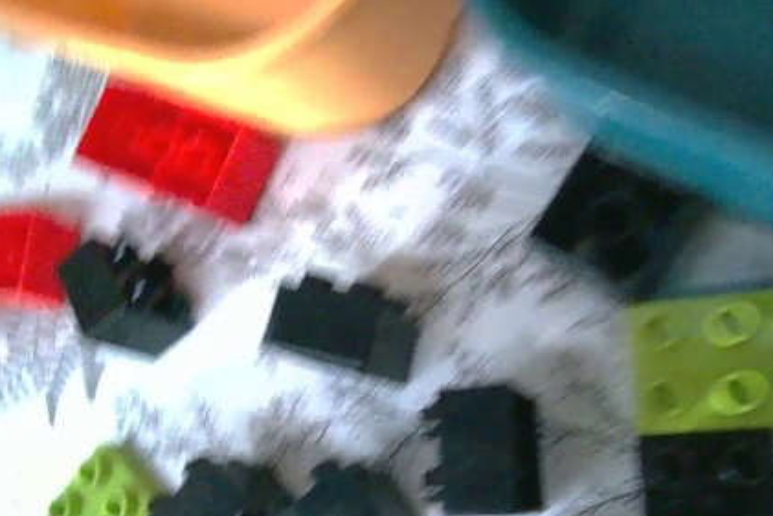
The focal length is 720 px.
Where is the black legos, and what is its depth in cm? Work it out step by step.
Position in the image: (480, 450)
Edge pixels: (477, 387), (485, 514)
Size in the image = √((485 − 477)² + (514 − 387)²) = 127 px
Actual size ≈ 3.0 cm
Distance = focal length × actual size ÷ size in the image = 720 × 3.0 ÷ 127 = 17.0 cm
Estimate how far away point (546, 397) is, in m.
0.20
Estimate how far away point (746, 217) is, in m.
0.17
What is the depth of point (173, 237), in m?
0.25
